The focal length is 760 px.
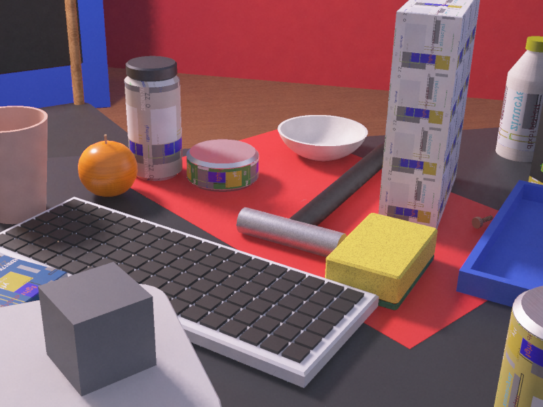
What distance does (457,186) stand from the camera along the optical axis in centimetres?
90.1

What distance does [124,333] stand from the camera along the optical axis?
1.378 ft

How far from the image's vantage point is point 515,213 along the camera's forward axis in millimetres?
829

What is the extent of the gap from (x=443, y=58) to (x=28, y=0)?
1459 mm

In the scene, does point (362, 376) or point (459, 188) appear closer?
point (362, 376)

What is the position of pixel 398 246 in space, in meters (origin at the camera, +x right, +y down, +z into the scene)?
(0.115, 0.039, 0.690)

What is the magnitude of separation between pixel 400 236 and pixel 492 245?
113 mm

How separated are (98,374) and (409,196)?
44.0 cm

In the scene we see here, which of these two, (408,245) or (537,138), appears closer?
(408,245)

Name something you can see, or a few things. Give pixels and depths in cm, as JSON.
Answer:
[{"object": "bolt", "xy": [480, 221], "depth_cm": 79.4}, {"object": "bowl", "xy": [322, 136], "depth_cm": 101.6}, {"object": "keyboard", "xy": [204, 286], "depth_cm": 65.4}, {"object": "sponge", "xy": [383, 258], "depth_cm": 67.1}]

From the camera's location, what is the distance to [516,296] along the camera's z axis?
0.660 metres

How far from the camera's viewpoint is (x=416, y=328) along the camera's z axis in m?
0.633

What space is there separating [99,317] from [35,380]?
2.40 inches

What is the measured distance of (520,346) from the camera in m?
0.437

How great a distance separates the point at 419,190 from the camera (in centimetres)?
77.0

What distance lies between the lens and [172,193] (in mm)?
864

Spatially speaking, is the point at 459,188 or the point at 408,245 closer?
the point at 408,245

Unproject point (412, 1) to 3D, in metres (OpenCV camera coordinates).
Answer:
(0.139, -0.200, 0.754)
